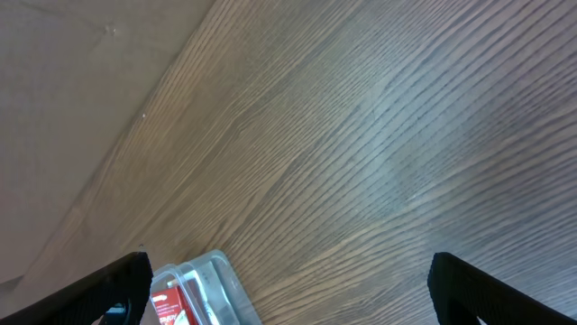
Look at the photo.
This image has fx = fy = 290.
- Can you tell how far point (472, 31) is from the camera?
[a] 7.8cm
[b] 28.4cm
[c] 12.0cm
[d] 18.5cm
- b
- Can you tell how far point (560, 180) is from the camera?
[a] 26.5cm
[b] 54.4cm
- a
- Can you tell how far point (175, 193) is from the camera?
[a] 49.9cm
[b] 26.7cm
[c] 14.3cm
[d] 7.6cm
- a
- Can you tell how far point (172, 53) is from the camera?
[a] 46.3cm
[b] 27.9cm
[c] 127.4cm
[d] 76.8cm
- a
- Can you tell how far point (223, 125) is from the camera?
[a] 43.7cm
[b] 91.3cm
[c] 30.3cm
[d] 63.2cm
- a
